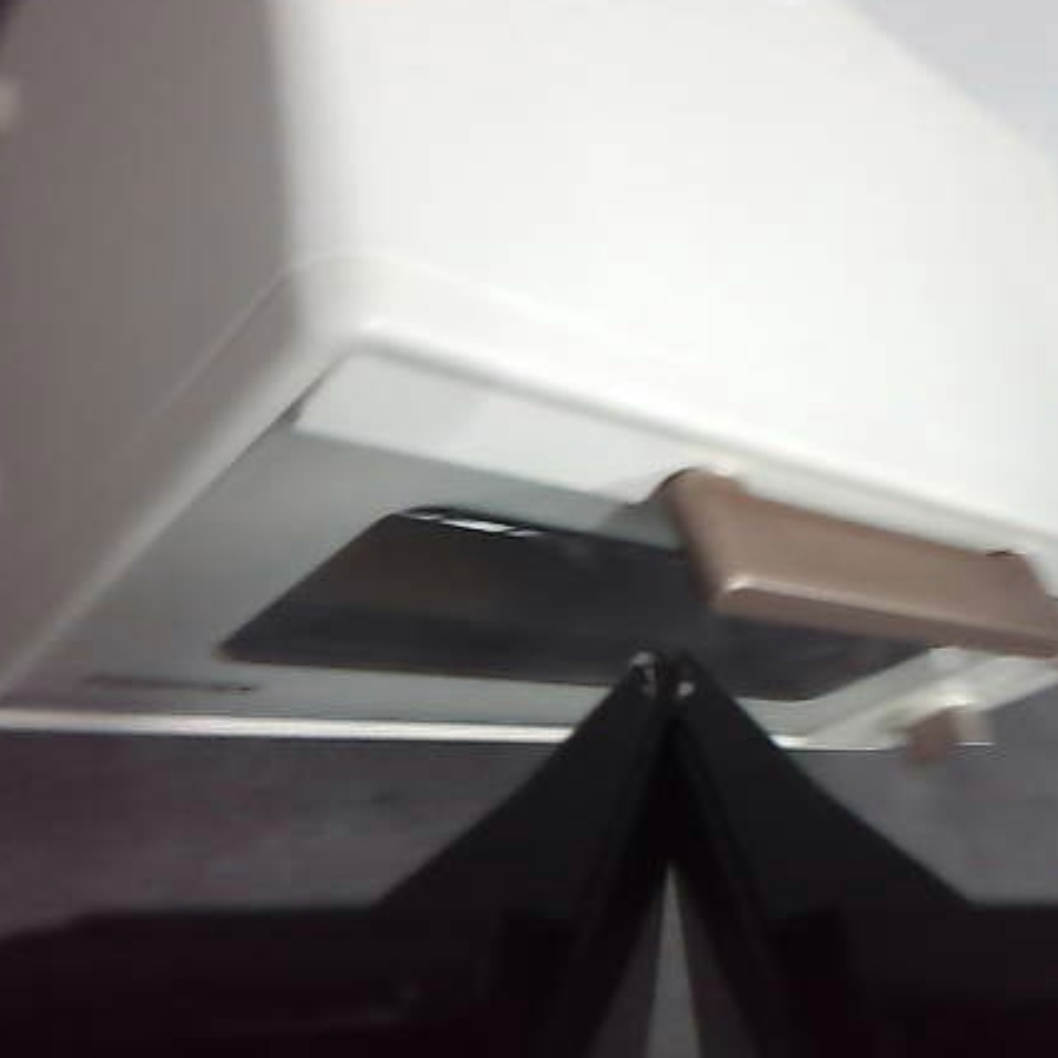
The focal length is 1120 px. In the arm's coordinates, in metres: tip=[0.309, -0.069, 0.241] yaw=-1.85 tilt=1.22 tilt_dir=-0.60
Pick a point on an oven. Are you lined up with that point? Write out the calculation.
Oven: pixel (599, 189)
Where the gripper would land, going straight down: (548, 810)
Error right in the image ≈ -0.003 m
Error up in the image ≈ 0.120 m
Image right, in the arm's axes = (cos(yaw), sin(yaw)) = (cos(-1.85), sin(-1.85)) = (-0.276, -0.961)
Image up, in the arm's axes = (-sin(yaw), cos(yaw)) = (0.961, -0.276)
Move = error right * image right + error up * image up = -0.003 * (-0.276, -0.961) + 0.120 * (0.961, -0.276) = (0.116, -0.030) m
Target = tip + move = (0.309, -0.069) + (0.116, -0.030) = (0.425, -0.099) m
Length of the move = sqrt(0.116^2 + (-0.030)^2) = 0.120 m
Lined up (within 0.02 m)? 0.120 >= 0.02, so no
